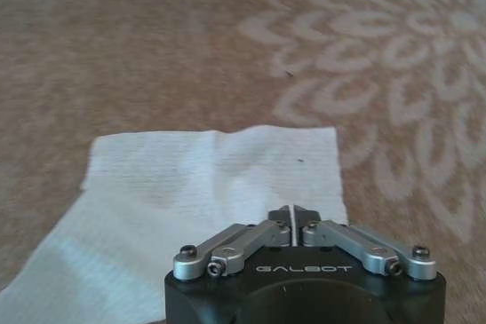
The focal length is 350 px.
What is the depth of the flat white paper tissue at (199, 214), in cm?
23.4
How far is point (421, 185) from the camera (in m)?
0.272
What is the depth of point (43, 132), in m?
0.264
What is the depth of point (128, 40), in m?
0.313
